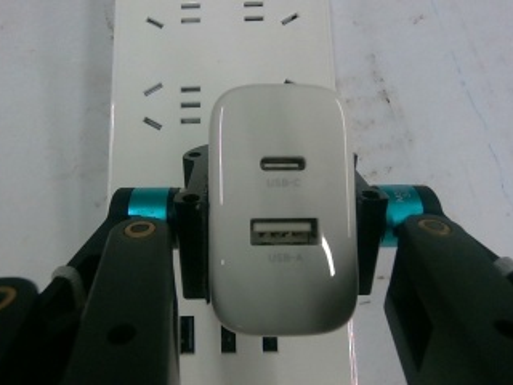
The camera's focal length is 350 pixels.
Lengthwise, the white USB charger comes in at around 5.9 cm.
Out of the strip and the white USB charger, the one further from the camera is the strip.
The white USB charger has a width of 3.4 cm.
